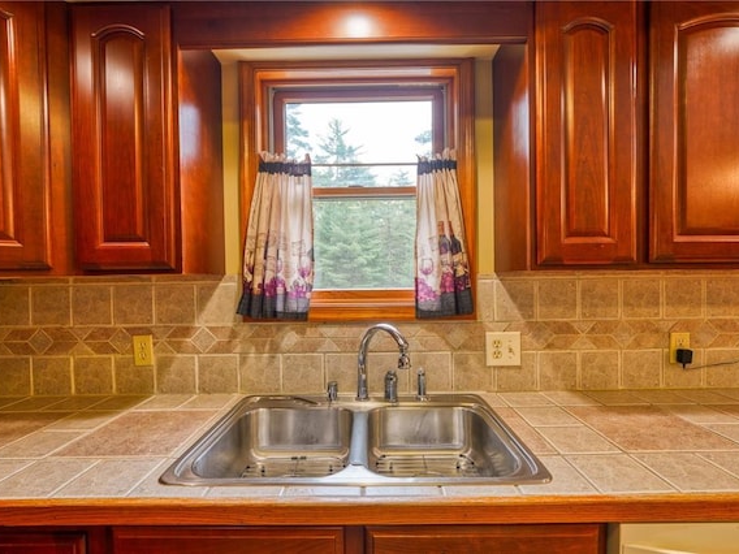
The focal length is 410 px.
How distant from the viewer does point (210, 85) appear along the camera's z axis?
1.36 m

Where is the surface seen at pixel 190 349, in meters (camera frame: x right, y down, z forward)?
(-0.64, 0.26, 1.44)

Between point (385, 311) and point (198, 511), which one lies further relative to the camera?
point (385, 311)

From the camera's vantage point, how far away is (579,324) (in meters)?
1.46

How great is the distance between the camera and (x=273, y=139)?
5.02 feet

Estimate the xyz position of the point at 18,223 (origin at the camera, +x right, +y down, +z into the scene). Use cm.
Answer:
(-93, -14, 106)

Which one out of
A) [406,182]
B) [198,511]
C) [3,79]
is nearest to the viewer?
[198,511]

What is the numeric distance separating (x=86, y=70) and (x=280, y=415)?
3.84 feet

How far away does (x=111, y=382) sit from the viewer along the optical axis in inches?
56.2

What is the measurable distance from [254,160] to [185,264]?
50 centimetres

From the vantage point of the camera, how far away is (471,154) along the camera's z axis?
4.78 ft

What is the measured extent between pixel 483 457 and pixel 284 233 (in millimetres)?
956

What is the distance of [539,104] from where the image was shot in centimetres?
115

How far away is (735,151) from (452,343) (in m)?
0.97

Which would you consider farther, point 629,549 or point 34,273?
point 34,273

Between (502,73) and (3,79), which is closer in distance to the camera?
(3,79)

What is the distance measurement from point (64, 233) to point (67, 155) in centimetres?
22

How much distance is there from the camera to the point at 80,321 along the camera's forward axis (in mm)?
1417

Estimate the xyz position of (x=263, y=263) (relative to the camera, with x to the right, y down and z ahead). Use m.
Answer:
(-0.37, -0.05, 1.40)

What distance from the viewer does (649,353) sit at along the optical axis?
1.46 m

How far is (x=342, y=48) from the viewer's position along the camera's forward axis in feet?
4.30

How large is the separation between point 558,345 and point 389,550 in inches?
37.7

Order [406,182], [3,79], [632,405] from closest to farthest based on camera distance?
[3,79]
[632,405]
[406,182]
